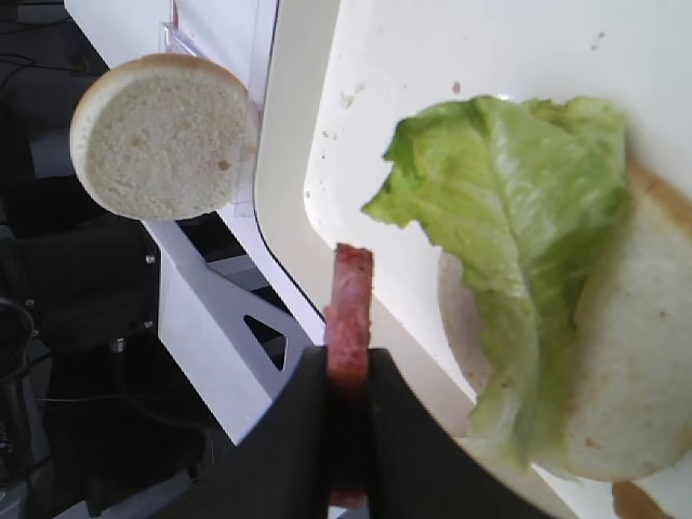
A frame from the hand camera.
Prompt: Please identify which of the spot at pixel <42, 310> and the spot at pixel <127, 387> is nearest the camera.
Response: the spot at pixel <42, 310>

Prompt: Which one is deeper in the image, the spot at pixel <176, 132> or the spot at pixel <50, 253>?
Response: the spot at pixel <50, 253>

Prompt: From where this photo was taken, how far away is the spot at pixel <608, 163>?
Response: around 120 millimeters

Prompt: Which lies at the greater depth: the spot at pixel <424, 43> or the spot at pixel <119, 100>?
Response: the spot at pixel <119, 100>

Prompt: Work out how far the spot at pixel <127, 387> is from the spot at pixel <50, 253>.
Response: around 180 millimeters

